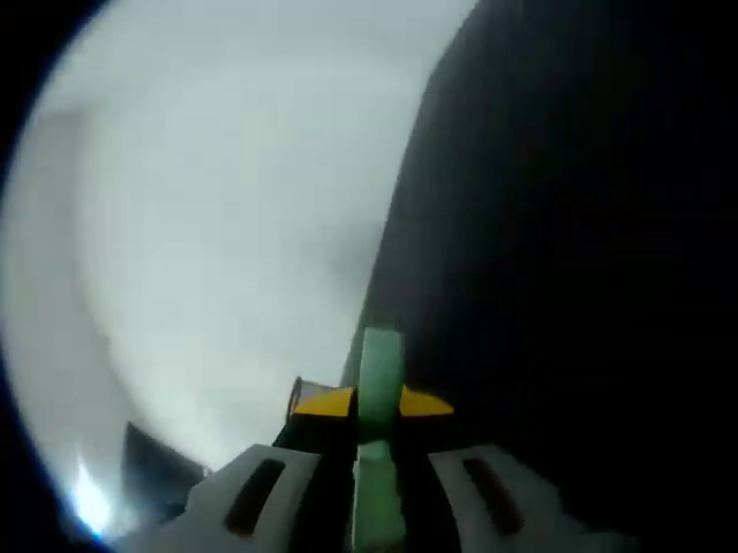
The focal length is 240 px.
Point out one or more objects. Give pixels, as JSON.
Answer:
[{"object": "black tabletop", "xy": [577, 230]}]

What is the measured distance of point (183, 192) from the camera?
0.53 m

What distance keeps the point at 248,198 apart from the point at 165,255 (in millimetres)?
403

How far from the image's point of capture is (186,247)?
0.60m

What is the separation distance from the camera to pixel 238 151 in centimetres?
50.0

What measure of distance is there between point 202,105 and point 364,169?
522 mm

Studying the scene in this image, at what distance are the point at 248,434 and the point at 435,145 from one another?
4.886 feet

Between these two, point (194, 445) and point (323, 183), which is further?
point (194, 445)

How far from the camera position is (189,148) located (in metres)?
0.48

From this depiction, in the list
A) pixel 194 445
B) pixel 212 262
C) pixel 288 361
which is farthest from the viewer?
pixel 194 445

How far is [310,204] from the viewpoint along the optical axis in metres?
0.57

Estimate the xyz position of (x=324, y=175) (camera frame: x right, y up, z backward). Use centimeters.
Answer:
(-11.3, 24.4, -54.0)

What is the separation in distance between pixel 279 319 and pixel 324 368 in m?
0.23

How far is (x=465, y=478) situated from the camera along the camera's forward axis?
0.145 feet

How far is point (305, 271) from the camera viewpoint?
0.64 meters

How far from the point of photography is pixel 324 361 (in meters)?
0.77

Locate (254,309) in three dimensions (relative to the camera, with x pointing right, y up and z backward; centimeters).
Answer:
(-36.3, -9.7, -68.7)

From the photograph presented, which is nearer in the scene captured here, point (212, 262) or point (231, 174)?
point (231, 174)
